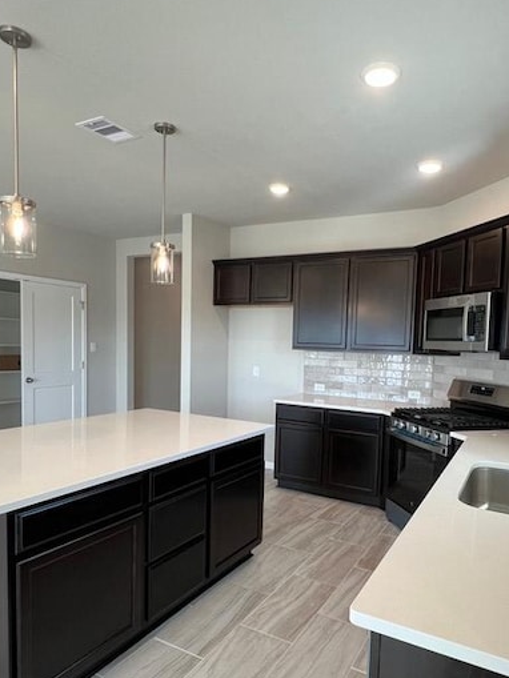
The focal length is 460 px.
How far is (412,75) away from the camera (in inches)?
89.0

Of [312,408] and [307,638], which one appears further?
[312,408]

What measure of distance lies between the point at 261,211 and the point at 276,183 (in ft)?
2.92

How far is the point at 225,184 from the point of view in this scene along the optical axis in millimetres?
4028

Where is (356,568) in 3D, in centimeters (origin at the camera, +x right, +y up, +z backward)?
(68, -152, -288)

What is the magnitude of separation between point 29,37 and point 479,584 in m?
2.63

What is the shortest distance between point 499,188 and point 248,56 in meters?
2.44

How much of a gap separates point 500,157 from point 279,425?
2.85m

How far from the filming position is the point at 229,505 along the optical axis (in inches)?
108

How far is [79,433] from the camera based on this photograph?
8.56 feet

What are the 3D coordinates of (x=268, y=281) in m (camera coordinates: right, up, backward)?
(0.17, 0.57, -4.93)

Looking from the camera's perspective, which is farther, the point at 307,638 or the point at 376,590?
the point at 307,638

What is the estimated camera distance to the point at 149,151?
3404 millimetres

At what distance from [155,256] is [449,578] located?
8.13ft

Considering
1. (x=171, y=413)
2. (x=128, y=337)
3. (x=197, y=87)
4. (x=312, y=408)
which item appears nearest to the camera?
(x=197, y=87)

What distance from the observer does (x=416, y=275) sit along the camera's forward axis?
4.12 m

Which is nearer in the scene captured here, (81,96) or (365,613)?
(365,613)

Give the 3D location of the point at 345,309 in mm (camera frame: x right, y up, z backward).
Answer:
(898, 260, -4456)

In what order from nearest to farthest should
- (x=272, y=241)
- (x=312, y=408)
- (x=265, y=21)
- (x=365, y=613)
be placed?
(x=365, y=613)
(x=265, y=21)
(x=312, y=408)
(x=272, y=241)

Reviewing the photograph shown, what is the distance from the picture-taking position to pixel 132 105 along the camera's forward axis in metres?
2.75

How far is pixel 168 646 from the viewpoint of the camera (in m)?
2.14

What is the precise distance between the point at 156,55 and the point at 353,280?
2.69 meters

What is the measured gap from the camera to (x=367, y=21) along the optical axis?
1915 mm
